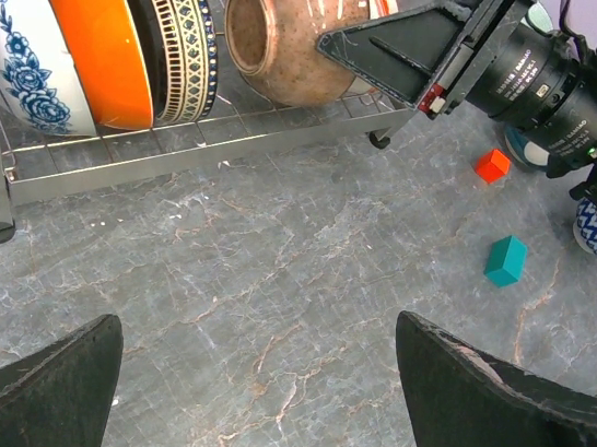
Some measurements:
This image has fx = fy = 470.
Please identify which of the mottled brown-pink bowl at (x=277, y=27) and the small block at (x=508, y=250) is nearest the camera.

The mottled brown-pink bowl

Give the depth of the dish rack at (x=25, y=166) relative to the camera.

34.9 cm

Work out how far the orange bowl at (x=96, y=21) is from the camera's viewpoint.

25.3 cm

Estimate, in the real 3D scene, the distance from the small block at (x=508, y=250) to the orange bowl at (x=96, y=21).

44.7 cm

